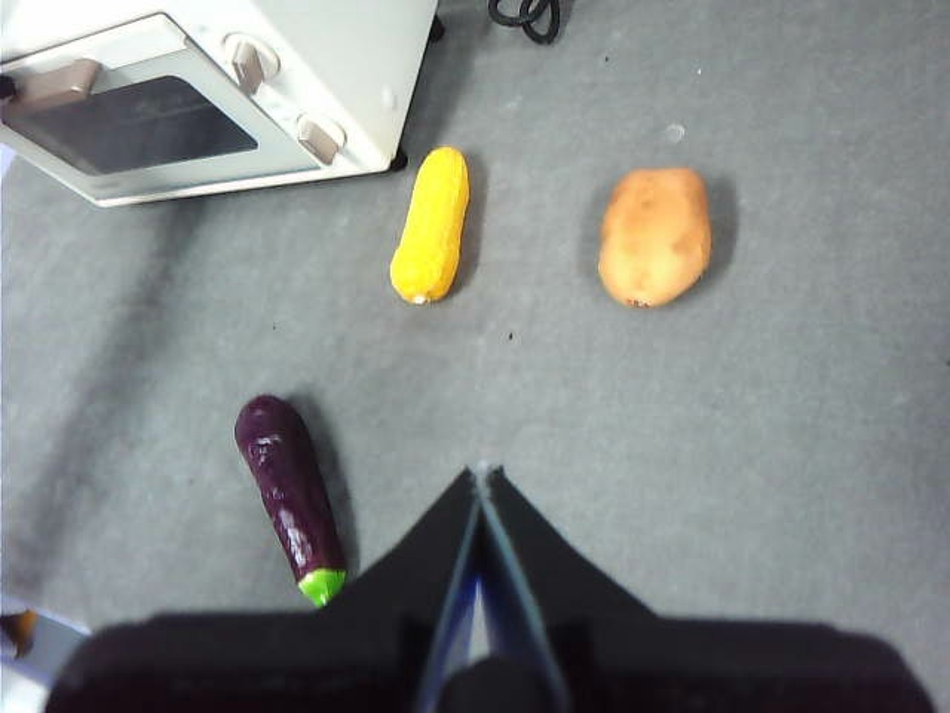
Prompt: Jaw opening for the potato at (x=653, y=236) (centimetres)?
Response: 6.3

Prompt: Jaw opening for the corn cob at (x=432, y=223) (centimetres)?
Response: 4.2

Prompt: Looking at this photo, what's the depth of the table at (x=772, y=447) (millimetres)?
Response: 361

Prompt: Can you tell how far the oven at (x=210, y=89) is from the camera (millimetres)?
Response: 477

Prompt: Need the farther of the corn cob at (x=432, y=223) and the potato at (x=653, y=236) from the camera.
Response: corn cob

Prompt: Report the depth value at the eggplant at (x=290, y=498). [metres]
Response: 0.437

